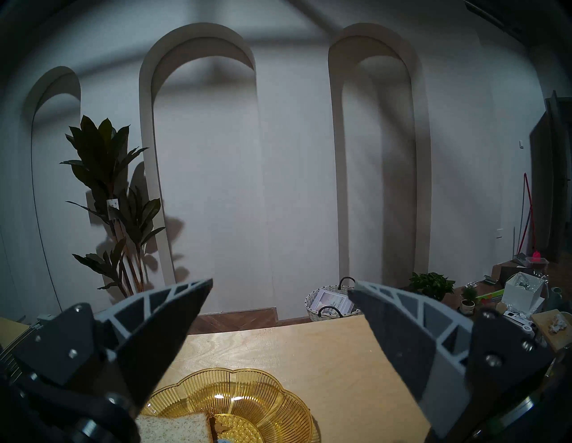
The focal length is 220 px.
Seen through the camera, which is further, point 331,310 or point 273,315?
point 273,315

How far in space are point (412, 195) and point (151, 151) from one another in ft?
6.870

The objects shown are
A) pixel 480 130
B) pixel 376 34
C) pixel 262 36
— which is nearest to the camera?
pixel 262 36

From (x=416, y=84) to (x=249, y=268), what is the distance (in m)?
2.019

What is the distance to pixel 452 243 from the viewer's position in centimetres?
168.8

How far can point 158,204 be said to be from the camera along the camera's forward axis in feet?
4.382

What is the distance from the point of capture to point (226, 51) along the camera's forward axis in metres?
1.453

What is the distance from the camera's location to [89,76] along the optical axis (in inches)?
46.78

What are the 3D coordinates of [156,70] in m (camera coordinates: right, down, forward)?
(-0.952, -1.133, 1.420)

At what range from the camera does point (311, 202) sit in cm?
152.4

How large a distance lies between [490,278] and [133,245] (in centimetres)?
303.6

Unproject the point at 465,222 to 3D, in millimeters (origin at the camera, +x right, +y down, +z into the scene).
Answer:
(1559, 9, 1670)

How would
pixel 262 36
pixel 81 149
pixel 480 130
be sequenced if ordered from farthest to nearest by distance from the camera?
1. pixel 480 130
2. pixel 262 36
3. pixel 81 149

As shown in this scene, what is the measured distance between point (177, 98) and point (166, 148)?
380mm

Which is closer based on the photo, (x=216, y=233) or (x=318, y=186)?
(x=318, y=186)

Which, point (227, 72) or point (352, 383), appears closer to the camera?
point (352, 383)

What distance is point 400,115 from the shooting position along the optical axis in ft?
5.466

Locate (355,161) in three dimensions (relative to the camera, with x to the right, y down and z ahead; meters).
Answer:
(0.571, -0.477, 1.693)

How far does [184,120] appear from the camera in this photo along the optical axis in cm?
151.2

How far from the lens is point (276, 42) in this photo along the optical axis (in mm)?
1312

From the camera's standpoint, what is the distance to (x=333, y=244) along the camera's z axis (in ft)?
5.228

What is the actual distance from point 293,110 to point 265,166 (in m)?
0.415

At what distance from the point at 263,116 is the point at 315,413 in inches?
58.87
